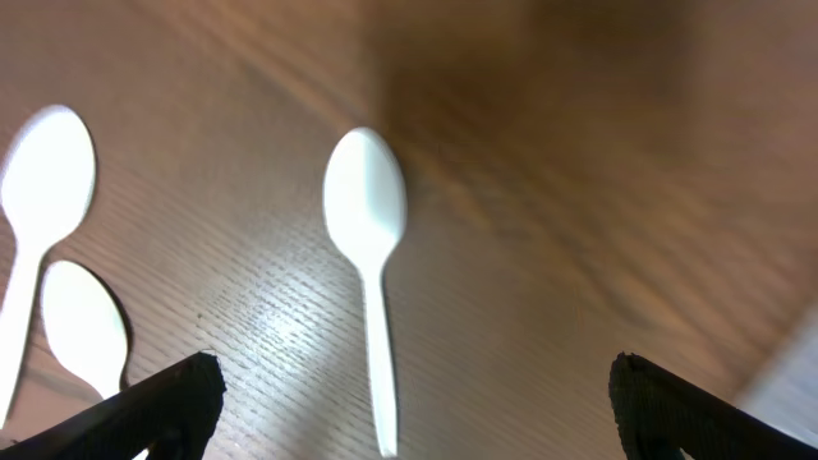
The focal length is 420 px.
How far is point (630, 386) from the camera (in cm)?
8.7
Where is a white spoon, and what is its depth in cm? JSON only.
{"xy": [86, 334], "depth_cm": 20.9}
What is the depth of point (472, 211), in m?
0.205
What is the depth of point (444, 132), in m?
0.198
